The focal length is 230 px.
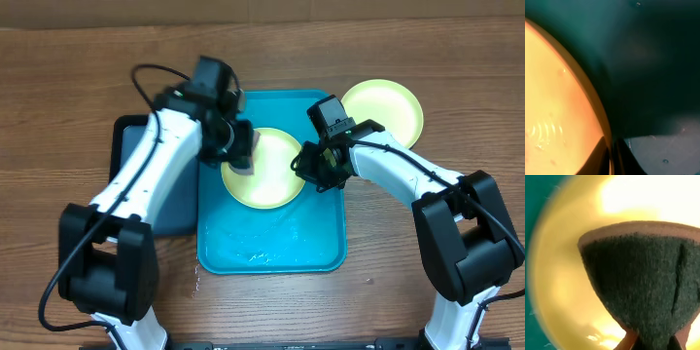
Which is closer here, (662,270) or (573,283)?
(662,270)

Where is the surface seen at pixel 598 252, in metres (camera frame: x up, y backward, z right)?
(0.004, -0.085, -0.005)

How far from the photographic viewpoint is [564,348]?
0.19 m

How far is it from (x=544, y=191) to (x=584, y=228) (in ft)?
0.11

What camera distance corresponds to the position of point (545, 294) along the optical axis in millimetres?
175

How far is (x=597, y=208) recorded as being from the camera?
6.45 inches

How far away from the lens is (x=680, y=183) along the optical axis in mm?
165

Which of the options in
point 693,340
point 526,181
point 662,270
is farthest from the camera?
point 693,340

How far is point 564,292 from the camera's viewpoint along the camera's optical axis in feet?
0.58

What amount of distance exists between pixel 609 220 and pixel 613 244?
0.292 feet

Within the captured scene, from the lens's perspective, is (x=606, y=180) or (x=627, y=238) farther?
(x=606, y=180)

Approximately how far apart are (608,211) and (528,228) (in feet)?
0.18

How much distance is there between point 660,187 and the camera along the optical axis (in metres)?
0.17

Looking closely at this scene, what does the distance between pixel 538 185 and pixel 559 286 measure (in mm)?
70

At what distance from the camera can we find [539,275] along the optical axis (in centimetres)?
17.1

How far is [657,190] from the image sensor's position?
165 millimetres

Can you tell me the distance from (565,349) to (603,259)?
0.13 m

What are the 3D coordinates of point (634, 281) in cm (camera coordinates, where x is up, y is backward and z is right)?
(-0.7, -7.8, 0.8)

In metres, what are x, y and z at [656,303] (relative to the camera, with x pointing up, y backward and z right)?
(-0.014, -0.077, 0.015)

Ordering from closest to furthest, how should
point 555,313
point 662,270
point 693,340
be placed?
point 662,270 < point 555,313 < point 693,340

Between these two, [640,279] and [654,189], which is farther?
[654,189]

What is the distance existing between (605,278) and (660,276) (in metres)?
0.02

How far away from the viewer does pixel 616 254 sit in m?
0.08
